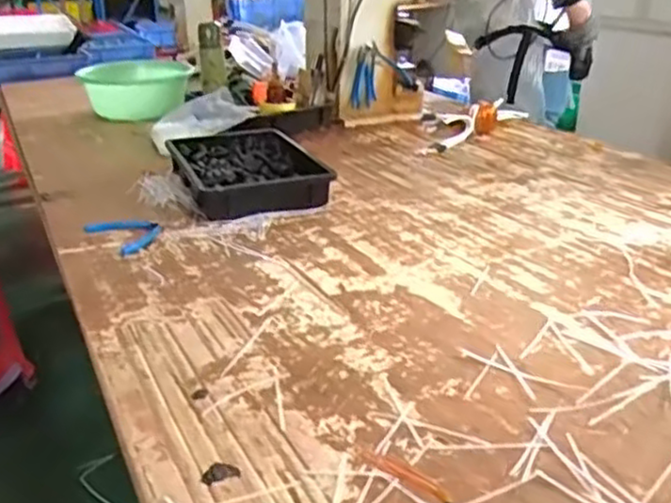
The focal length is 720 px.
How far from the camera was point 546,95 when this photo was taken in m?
1.93

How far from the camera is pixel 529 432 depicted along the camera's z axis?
680 millimetres

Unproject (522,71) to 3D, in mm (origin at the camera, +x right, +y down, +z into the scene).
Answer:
(490, -472, 1908)

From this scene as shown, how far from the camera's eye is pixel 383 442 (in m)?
0.66

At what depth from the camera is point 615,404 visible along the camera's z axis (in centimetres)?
72.0

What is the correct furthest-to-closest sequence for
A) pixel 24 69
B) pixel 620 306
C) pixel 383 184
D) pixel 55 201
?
pixel 24 69 → pixel 383 184 → pixel 55 201 → pixel 620 306

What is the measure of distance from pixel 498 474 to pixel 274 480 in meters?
0.19

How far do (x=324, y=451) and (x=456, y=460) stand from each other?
0.12 m

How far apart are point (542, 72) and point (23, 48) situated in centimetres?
179.8

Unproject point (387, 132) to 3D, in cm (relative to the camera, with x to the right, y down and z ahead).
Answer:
(12.4, -28.8, 173.4)

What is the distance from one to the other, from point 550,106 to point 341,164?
75.2 cm

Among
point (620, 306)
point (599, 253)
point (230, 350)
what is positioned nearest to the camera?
point (230, 350)

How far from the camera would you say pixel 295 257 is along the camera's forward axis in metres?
1.06

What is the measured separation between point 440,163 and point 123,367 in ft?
2.93

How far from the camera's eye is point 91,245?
42.78 inches

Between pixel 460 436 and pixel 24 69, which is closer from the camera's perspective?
pixel 460 436

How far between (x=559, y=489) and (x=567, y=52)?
155.2cm

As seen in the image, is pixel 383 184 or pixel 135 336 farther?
pixel 383 184

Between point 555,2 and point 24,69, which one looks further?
point 24,69

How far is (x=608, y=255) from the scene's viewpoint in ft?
3.44

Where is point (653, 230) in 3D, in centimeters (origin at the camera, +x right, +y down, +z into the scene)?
(49.2, -3.2, 114.1)

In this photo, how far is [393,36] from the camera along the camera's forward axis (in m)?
1.81

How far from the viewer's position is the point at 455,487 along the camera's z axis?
0.61 metres
